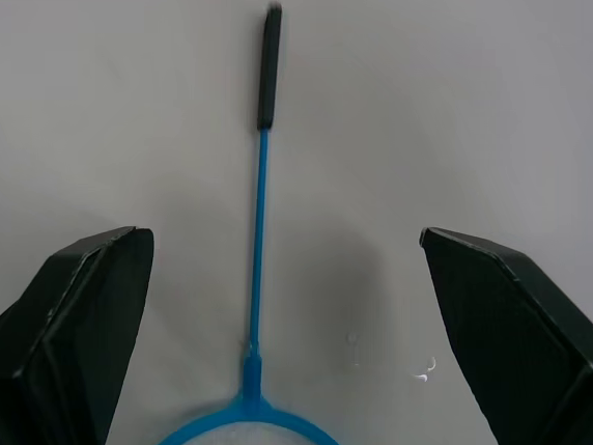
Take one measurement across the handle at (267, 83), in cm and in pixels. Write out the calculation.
True size ≈ 3.8 cm
Edge pixels: (264, 129), (273, 3)
Size in pixels = √((273 − 264)² + (129 − 3)²) = 126 px
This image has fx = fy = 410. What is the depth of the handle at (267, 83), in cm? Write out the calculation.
Distance from the camera = focal length × true size / size in pixels = 410 × 3.8 / 126 = 12.4 cm
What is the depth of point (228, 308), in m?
0.111
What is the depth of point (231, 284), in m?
0.112
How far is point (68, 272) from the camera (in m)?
0.067
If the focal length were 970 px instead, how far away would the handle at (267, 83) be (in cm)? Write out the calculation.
Distance from the camera = focal length × true size / size in pixels = 970 × 3.8 / 126 = 29.3 cm
